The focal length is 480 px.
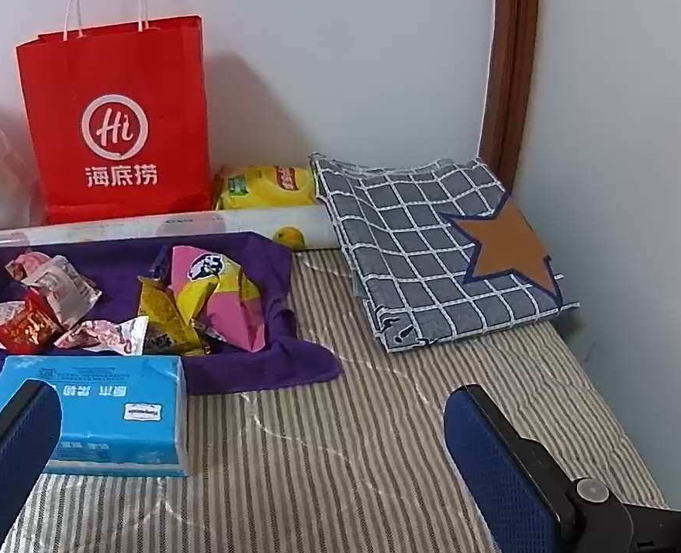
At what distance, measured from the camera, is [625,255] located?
1.713 feet

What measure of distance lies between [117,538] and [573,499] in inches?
12.32

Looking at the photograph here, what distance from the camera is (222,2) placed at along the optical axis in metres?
0.558

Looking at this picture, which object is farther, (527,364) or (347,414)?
(527,364)

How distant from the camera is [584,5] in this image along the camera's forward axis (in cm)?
50.3

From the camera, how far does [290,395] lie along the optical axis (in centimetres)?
40.9

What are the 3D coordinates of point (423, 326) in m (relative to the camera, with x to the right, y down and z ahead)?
(0.083, 0.049, 0.465)

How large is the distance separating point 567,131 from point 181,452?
622 mm

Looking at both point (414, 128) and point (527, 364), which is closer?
point (527, 364)

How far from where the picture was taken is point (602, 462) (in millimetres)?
366

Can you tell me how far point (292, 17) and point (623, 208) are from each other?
1.659ft

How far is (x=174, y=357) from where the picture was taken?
1.156 feet

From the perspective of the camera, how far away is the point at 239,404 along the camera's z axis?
392 millimetres

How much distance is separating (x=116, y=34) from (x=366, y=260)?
0.373m

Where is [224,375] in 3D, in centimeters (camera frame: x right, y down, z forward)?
(-9.6, 8.4, 38.9)

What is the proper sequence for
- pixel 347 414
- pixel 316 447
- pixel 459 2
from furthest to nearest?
pixel 459 2 > pixel 347 414 > pixel 316 447

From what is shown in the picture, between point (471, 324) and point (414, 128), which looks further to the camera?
point (414, 128)

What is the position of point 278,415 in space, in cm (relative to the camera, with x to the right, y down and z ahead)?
(-4.9, 11.7, 38.9)

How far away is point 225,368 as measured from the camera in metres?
0.386

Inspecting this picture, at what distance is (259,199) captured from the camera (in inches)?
24.15

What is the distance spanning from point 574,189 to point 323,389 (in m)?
0.454

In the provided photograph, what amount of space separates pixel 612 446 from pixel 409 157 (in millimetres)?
539

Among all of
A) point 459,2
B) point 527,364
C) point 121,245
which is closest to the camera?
point 527,364
